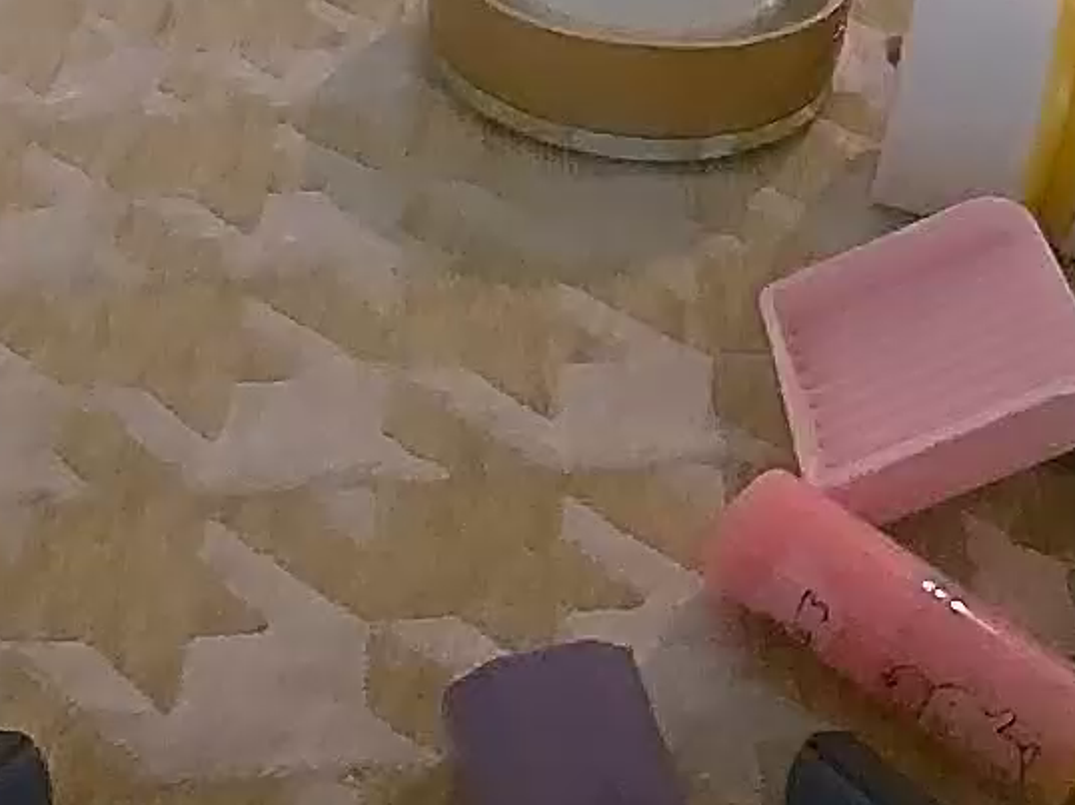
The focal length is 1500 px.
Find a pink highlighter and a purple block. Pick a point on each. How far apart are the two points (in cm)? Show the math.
Pink highlighter: at (984, 688), depth ≈ 15.7 cm
Purple block: at (572, 796), depth ≈ 14.9 cm
Gap across the image ≈ 4.8 cm
Depth gap = 15.7 − 14.9 = 0.8 cm
Straight-line distance = √(gap across the image² + depth gap²) = √(4.8² + 0.8²) = 4.9 cm
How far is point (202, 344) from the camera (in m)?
0.21
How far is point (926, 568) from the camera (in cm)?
16.7
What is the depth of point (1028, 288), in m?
0.19
